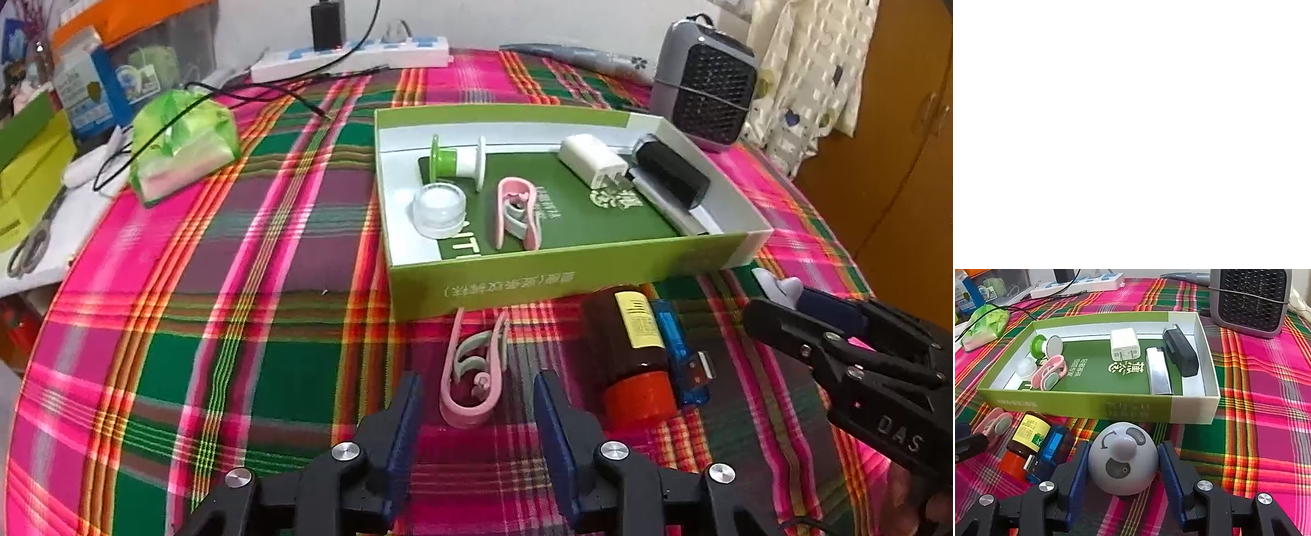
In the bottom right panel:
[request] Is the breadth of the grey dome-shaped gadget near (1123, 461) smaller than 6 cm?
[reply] yes
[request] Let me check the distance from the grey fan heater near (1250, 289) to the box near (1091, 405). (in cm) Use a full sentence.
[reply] The grey fan heater near (1250, 289) and the box near (1091, 405) sit about 24.2 cm from each other.
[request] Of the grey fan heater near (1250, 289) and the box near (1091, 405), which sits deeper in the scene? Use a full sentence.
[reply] Comparing the box near (1091, 405) and the grey fan heater near (1250, 289), the more distant object is the grey fan heater.
